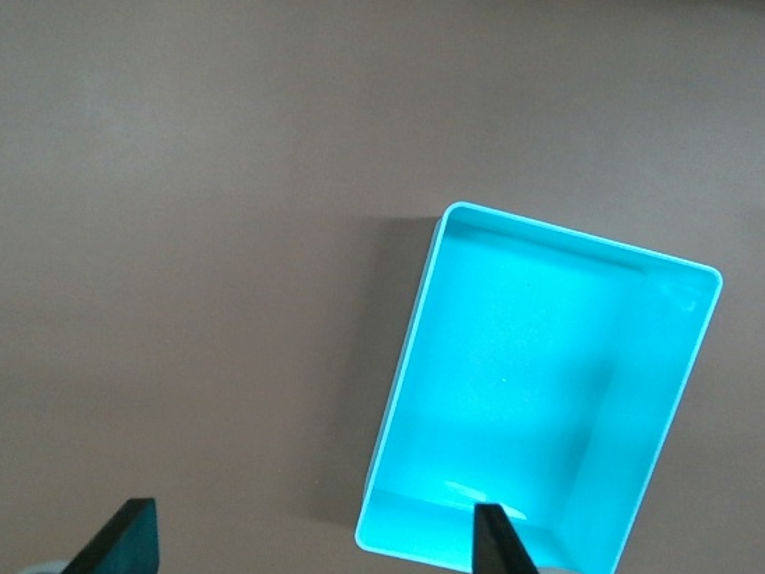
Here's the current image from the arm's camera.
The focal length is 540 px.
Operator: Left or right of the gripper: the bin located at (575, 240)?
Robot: right
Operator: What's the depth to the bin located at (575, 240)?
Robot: roughly 47.9 centimetres
